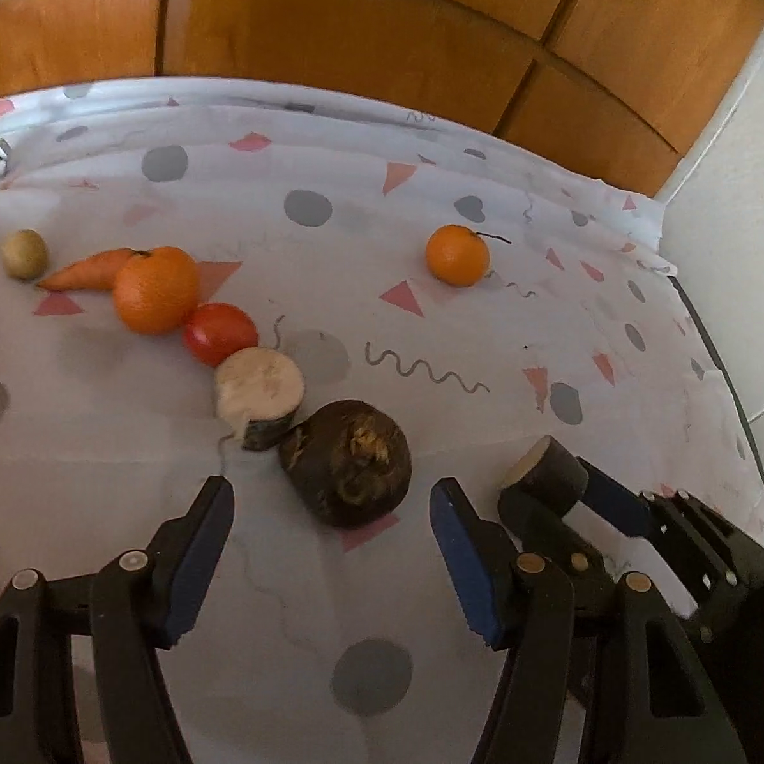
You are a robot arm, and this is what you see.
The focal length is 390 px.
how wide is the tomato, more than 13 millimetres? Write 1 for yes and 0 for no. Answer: 1
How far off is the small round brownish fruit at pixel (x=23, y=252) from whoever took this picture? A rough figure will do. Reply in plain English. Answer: It's 143 millimetres away.
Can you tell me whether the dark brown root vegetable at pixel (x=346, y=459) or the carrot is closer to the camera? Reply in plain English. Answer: It's the dark brown root vegetable.
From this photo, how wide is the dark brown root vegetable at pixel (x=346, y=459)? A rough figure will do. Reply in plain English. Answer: Maybe 44 millimetres.
